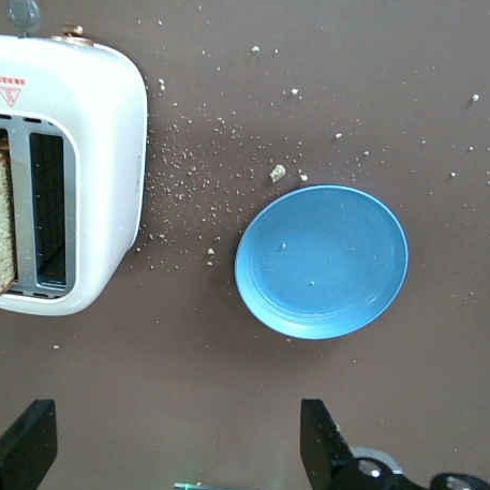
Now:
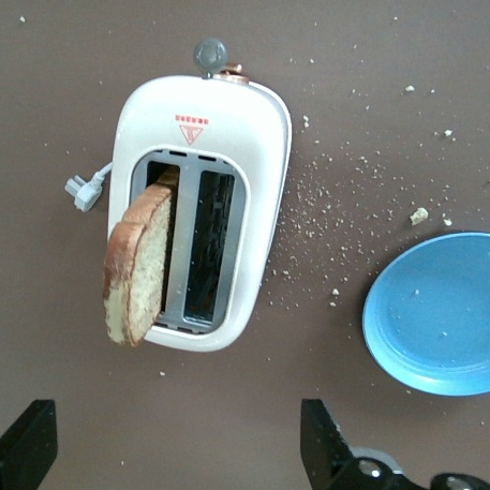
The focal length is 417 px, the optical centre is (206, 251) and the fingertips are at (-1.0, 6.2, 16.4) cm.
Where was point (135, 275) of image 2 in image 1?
out of view
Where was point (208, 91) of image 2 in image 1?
[23, 50]
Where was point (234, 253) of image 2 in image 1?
[74, 214]
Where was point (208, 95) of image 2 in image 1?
[23, 55]
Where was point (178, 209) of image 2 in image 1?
[13, 174]
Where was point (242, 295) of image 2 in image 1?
[89, 255]
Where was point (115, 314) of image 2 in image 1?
out of view
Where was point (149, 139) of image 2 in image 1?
out of view
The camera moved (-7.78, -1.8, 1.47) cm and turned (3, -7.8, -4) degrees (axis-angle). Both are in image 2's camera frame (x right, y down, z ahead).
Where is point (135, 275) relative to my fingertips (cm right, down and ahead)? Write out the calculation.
Match in image 1: out of view, so can't triangulate
Estimated depth ≈ 27.5 cm
Right of the camera = (x - centre x) · depth / focal length = (135 - 206) · 27.5 / 417 = -4.7 cm
Down from the camera = (y - centre y) · depth / focal length = (275 - 251) · 27.5 / 417 = 1.6 cm
From the fingertips = (right, down, depth) - fingertips = (-4.7, 1.6, 27.5) - (-1.0, 6.2, 16.4) = (-3.7, -4.6, 11.1) cm
Between the fingers? no
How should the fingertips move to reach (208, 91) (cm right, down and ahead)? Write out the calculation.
Match in image 1: (23, 50)
Lens distortion: small
Without the rotation = (23, 50) rotated by (-3, 7.8, 4) degrees = (103, 75)
Disparity in x = 103 - 208 = -105 px
Pixels from centre = 103 - 206 = -103 px
Depth = (focal length · move right - pixels from centre · move ahead) / disparity = (417 · (-7.78) - (-103) · 1.47) / (-105) = (-3244.26 - (-151.41)) / (-105) = -3092.85 / (-105) = 29.5 cm
Right of the camera = (x - centre x) · depth / focal length = (208 - 206) · 29.5 / 417 = 0.1 cm
Down from the camera = (y - centre y) · depth / focal length = (91 - 251) · 29.5 / 417 = -11.3 cm
From the fingertips = (right, down, depth) - fingertips = (0.1, -11.3, 29.5) - (-1.0, 6.2, 16.4) = (1.1, -17.5, 13.1) cm
Between the fingers? no
